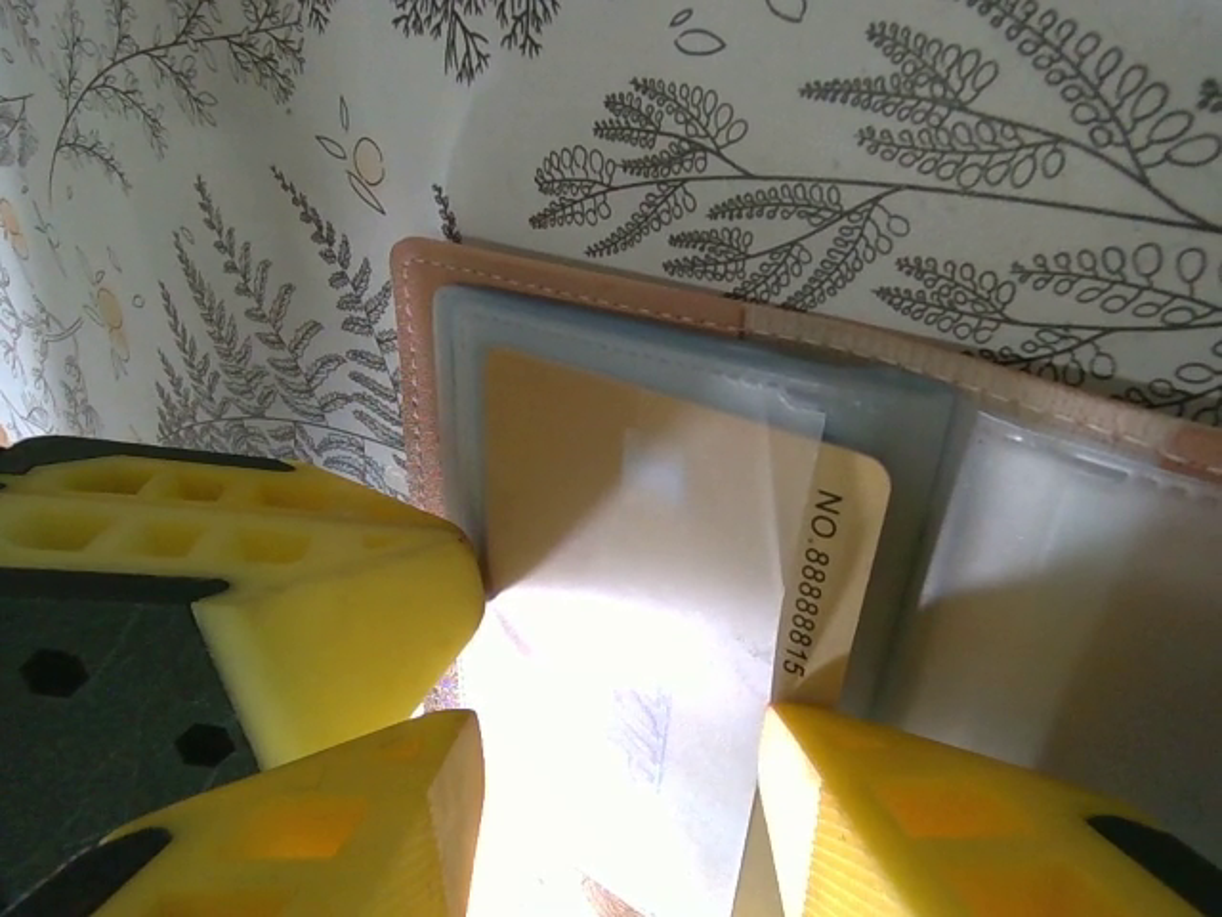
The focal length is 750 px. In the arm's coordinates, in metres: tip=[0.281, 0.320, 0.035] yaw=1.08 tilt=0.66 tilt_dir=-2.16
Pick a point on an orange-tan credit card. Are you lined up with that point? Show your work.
Orange-tan credit card: at (571, 438)
Going straight down, the gripper lands at: (684, 685)
Error right in the picture ≈ -0.017 m
Error up in the picture ≈ 0.033 m
Picture right, in the arm's axes = (cos(yaw), sin(yaw)) = (cos(1.08), sin(1.08)) = (0.471, 0.882)
Picture up, in the arm's axes = (-sin(yaw), cos(yaw)) = (-0.882, 0.471)
Move = error right × picture right + error up × picture up = -0.017 × (0.471, 0.882) + 0.033 × (-0.882, 0.471) = (-0.037, 0.001) m
Goal = tip + move = (0.281, 0.320) + (-0.037, 0.001) = (0.244, 0.321) m
Distance to move = √((-0.037)² + 0.001²) = 0.037 m
Lined up (within 0.02 m)? 0.037 ≥ 0.02, so no
